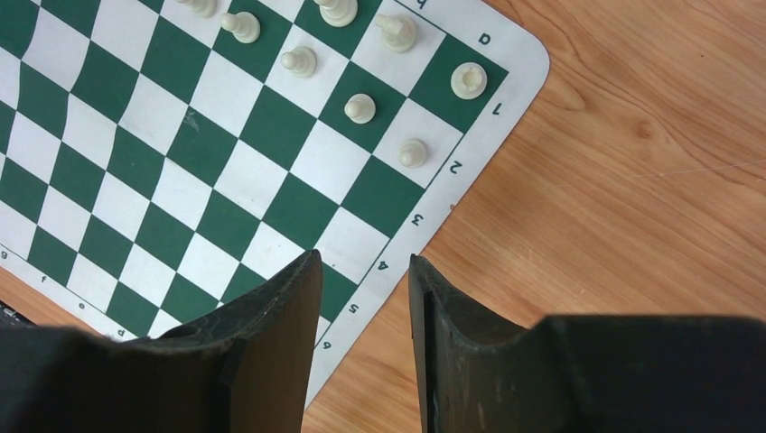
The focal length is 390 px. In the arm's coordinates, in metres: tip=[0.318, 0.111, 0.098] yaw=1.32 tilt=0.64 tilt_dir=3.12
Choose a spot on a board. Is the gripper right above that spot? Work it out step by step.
Board: at (192, 169)
Going straight down, the gripper lands at: (394, 210)
Gap right in the picture ≈ -0.130 m
Gap up in the picture ≈ 0.023 m
Picture right, in the arm's axes = (cos(yaw), sin(yaw)) = (cos(1.32), sin(1.32)) = (0.248, 0.969)
Picture up, in the arm's axes = (-sin(yaw), cos(yaw)) = (-0.969, 0.248)
Move = gap right × picture right + gap up × picture up = -0.130 × (0.248, 0.969) + 0.023 × (-0.969, 0.248) = (-0.055, -0.120) m
Goal = tip + move = (0.318, 0.111) + (-0.055, -0.120) = (0.263, -0.009) m
Distance to move = √((-0.055)² + (-0.120)²) = 0.132 m
Lined up (within 0.02 m)? 0.132 ≥ 0.02, so no
